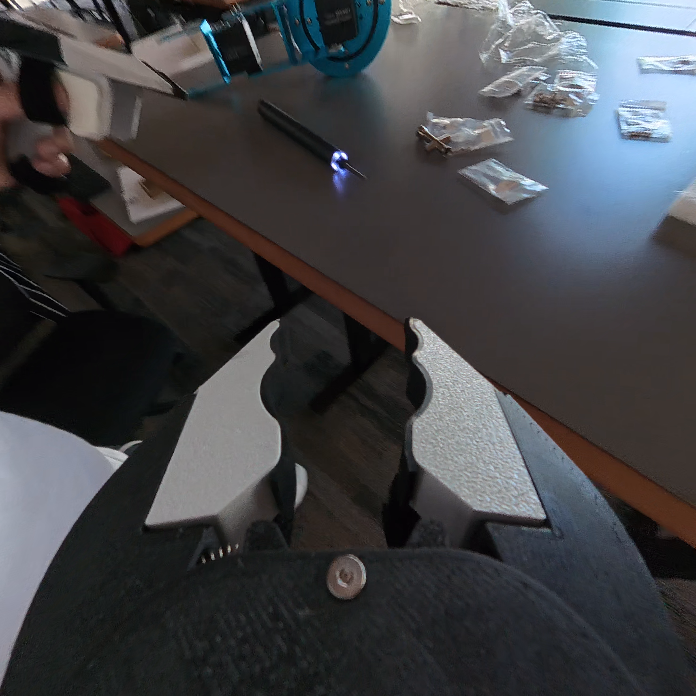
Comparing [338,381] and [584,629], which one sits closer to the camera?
[584,629]

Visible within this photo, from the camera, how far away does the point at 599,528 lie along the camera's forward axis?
2.33 inches

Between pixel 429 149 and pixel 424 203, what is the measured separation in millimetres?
80

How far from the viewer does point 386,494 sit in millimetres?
1098

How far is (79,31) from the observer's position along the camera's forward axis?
1790 millimetres

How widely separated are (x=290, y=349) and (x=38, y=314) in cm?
83.1

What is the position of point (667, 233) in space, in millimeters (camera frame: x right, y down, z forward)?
(224, -81, 226)

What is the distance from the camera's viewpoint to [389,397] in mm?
1286

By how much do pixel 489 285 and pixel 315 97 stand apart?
345 millimetres

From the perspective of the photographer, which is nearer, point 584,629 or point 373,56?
point 584,629

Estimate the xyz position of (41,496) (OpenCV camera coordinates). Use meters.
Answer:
(-0.163, 0.079, 0.175)

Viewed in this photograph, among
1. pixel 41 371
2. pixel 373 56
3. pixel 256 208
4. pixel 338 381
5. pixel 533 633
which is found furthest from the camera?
pixel 338 381

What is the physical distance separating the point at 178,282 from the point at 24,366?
89.3 cm

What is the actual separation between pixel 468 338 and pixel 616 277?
110 mm

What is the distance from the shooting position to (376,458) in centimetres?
116.4

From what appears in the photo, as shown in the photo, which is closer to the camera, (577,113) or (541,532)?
(541,532)

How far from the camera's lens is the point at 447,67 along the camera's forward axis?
1.357ft

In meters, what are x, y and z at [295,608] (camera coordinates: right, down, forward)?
(-0.007, 0.037, 0.047)

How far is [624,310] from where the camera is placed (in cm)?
19.5

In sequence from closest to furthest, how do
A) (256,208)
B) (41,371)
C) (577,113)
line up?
(256,208)
(577,113)
(41,371)

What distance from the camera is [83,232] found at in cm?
199.6

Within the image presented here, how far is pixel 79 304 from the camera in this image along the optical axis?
1.75 meters
